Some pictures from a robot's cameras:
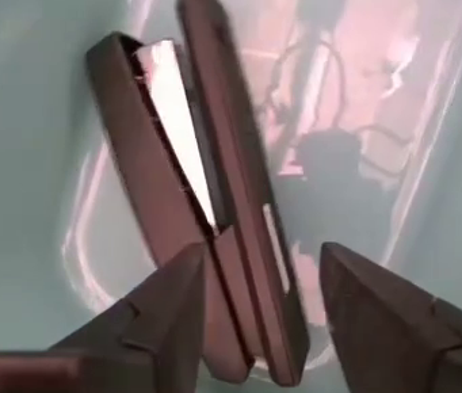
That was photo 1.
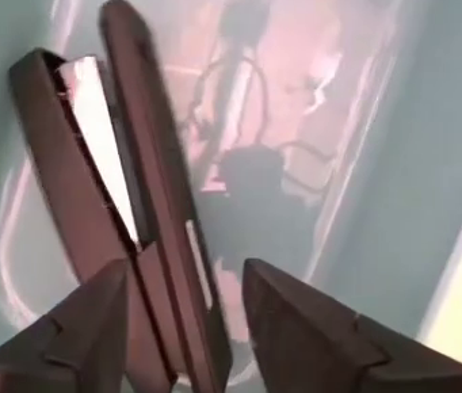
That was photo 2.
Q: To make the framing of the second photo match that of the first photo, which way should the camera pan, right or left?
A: Left
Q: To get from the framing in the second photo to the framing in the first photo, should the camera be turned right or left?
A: Left
